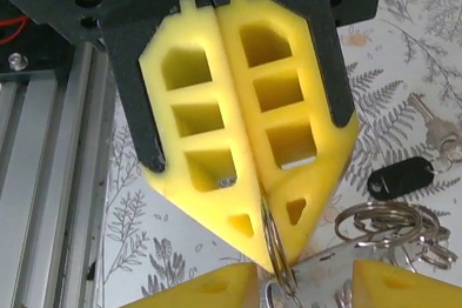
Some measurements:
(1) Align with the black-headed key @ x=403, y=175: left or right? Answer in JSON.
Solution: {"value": "right"}
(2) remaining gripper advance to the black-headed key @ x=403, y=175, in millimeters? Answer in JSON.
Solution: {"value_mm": 193}
